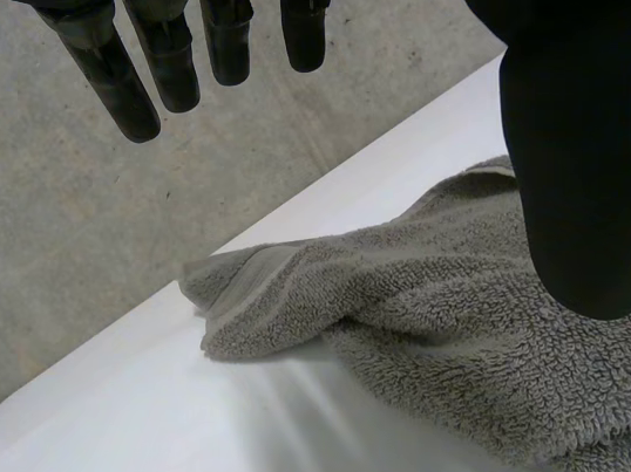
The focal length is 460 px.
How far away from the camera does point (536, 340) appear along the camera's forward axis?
0.168 m

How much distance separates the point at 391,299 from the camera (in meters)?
0.233

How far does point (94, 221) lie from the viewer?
583 mm

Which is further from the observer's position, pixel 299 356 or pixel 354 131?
pixel 354 131

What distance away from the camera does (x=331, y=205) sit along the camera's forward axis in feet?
1.830

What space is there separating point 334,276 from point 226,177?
1.313ft

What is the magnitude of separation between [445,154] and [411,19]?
28.7 cm

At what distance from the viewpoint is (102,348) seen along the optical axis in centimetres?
54.4

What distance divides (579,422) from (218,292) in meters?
0.322

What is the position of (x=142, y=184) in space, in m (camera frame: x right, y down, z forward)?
(-0.223, -0.066, 0.596)

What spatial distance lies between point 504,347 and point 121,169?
21.01 inches

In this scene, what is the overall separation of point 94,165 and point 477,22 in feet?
2.023

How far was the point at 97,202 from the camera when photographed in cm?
58.1

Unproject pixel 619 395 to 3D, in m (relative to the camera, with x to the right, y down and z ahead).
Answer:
(0.099, 0.052, 0.147)

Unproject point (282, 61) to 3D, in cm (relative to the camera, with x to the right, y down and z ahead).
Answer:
(-4.6, -23.9, 63.4)

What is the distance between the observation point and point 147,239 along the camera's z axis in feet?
2.000

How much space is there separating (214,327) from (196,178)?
0.301m

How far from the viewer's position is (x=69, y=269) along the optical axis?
58.2cm

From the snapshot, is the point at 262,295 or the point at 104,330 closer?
the point at 262,295

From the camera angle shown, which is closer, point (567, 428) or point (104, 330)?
point (567, 428)

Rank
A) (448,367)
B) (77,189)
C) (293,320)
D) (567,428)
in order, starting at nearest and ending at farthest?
(567,428), (448,367), (293,320), (77,189)

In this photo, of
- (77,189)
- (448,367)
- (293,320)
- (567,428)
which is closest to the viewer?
(567,428)

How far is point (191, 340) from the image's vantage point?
0.427m
